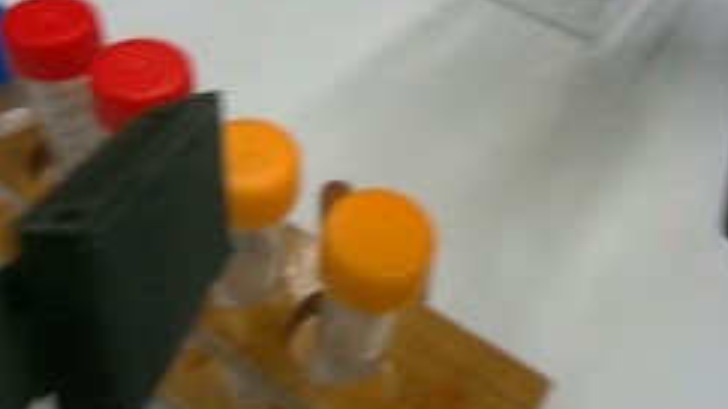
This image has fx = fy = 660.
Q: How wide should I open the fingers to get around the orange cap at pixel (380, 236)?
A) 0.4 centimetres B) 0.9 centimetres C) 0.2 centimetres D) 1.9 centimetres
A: D
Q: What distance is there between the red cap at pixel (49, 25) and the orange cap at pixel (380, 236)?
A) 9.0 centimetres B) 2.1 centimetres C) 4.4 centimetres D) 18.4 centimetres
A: A
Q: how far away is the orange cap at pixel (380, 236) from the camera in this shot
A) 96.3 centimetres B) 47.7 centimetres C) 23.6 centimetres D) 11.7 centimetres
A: D
